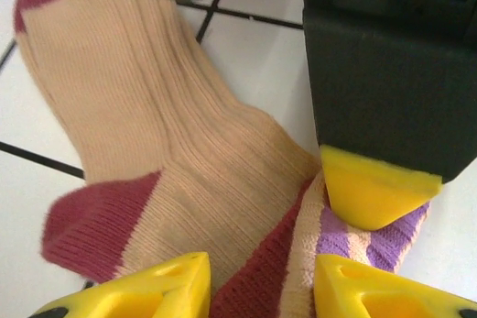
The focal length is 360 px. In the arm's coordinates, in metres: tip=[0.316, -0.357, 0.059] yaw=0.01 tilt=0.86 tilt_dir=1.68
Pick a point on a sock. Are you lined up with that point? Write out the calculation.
Sock: at (191, 169)
Spot straight below the gripper: (271, 276)
Error right in the image: about -0.036 m
Error up in the image: about 0.044 m
Image right, in the arm's axes = (cos(yaw), sin(yaw)) = (cos(0.01), sin(0.01)) = (1.000, 0.010)
Image up, in the arm's axes = (-sin(yaw), cos(yaw)) = (-0.010, 1.000)
Move = error right * image right + error up * image up = -0.036 * (1.000, 0.010) + 0.044 * (-0.010, 1.000) = (-0.036, 0.044) m
Goal = tip + move = (0.316, -0.357) + (-0.036, 0.044) = (0.280, -0.313) m
Length of the move = sqrt((-0.036)^2 + 0.044^2) = 0.057 m
Lined up (within 0.02 m)? 0.057 >= 0.02, so no
